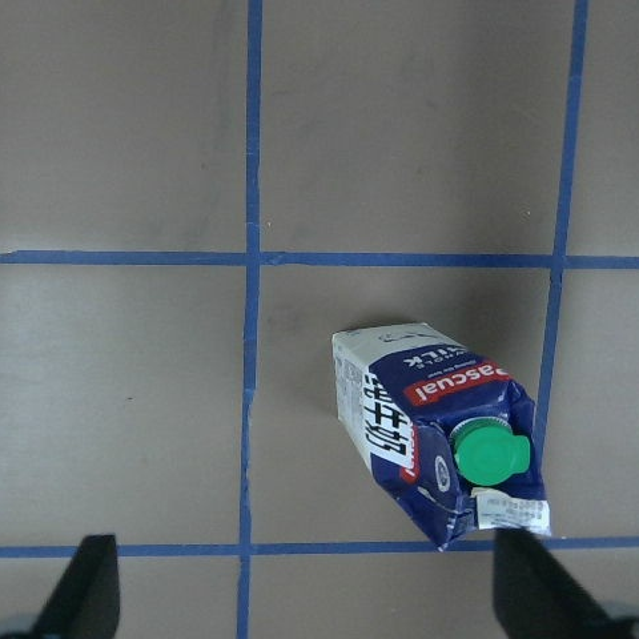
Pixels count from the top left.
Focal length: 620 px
The gripper's remaining advance to be level with the green cap is 13.4 centimeters.
Centering the tool tip on the green cap calls for a sideways translation of 10.0 centimeters to the right.
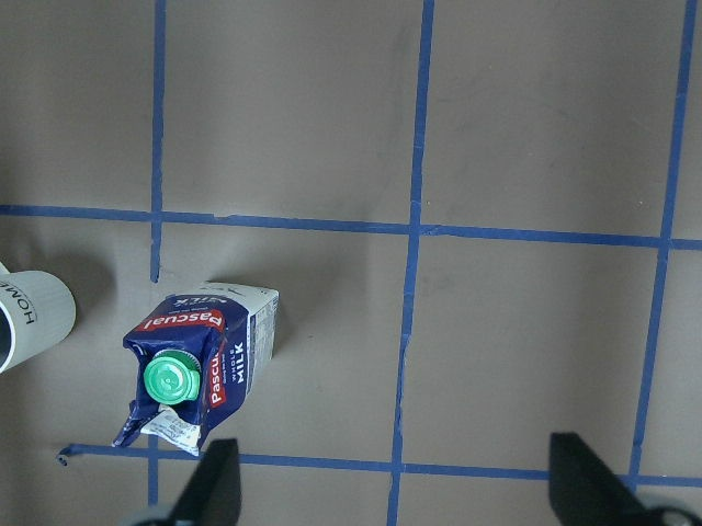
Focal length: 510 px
The gripper's remaining advance to be level with the green cap is 14.1 centimeters.
Centering the tool tip on the green cap calls for a sideways translation of 12.1 centimeters to the left.
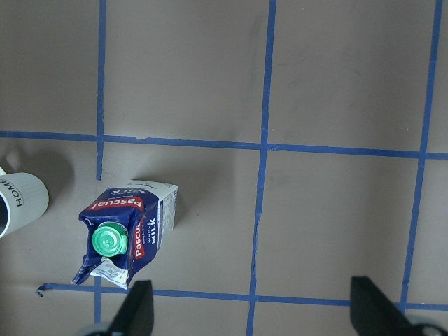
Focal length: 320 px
The gripper's remaining advance to be level with the green cap is 14.4 centimeters.
Centering the tool tip on the green cap calls for a sideways translation of 12.2 centimeters to the left.
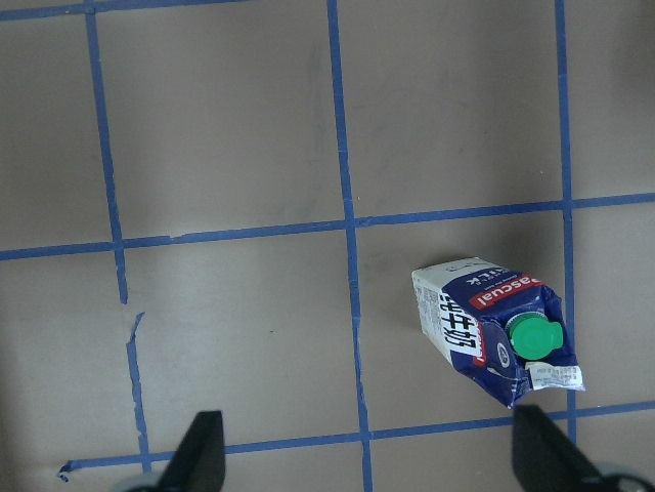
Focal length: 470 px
The gripper's remaining advance to be level with the green cap is 16.6 centimeters.
Centering the tool tip on the green cap calls for a sideways translation of 13.0 centimeters to the right.
